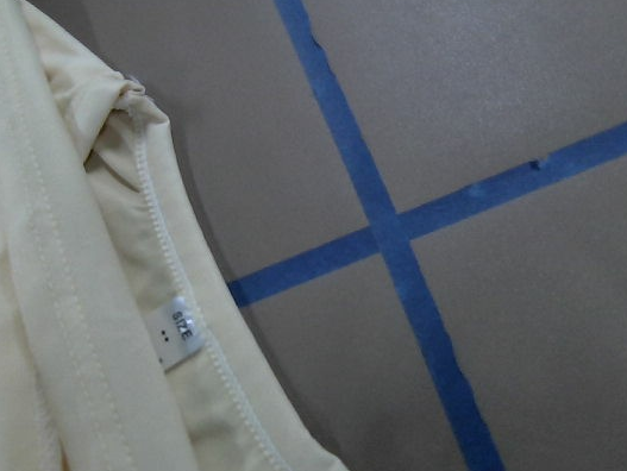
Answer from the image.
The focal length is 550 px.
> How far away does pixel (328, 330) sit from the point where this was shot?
0.181 m
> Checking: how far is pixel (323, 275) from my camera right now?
0.186 m
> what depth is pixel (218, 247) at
0.197 m
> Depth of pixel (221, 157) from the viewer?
0.207 m
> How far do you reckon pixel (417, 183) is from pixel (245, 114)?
0.071 m
